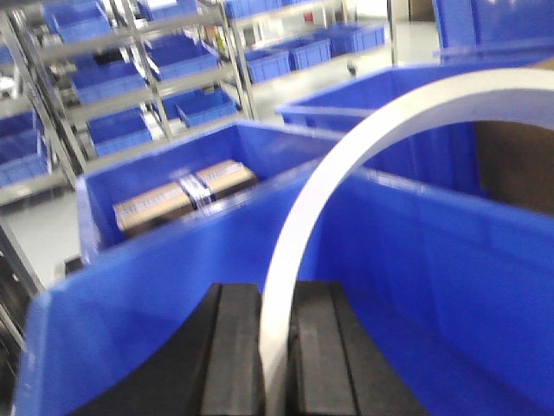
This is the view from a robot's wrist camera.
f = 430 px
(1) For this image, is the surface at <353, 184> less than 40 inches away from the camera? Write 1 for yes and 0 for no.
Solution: 1
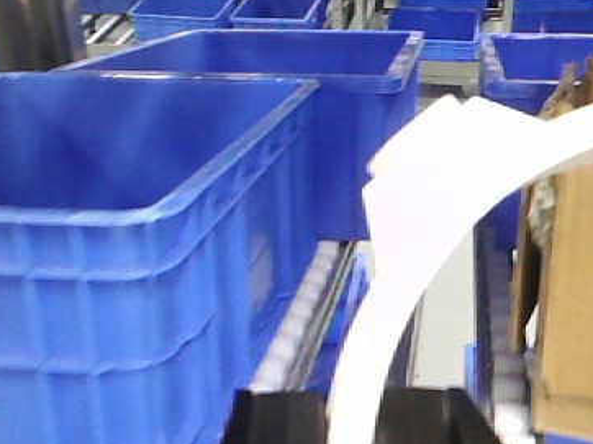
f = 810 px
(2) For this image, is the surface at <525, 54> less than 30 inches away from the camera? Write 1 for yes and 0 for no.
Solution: 0
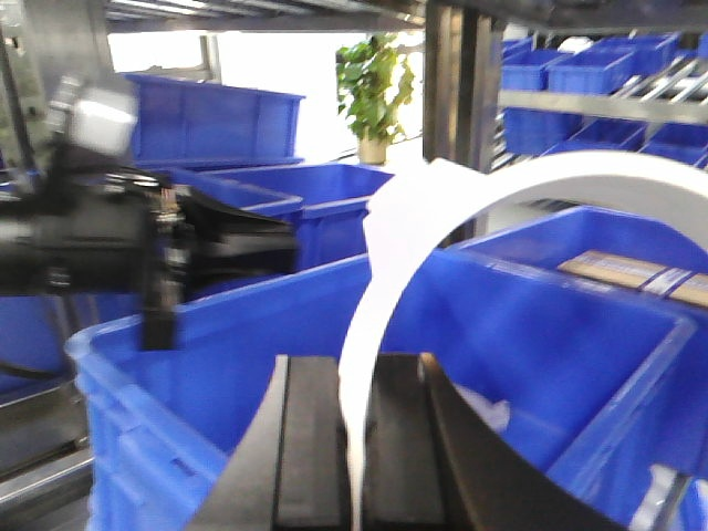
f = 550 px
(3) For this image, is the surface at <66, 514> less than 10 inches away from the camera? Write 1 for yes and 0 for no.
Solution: 0
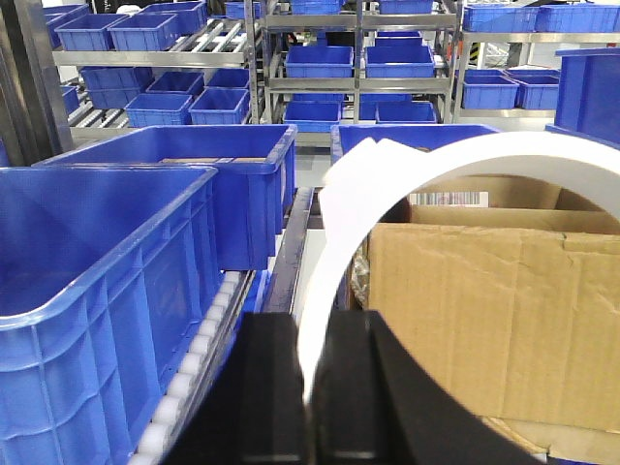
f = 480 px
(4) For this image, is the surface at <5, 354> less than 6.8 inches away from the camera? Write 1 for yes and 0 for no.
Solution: 0
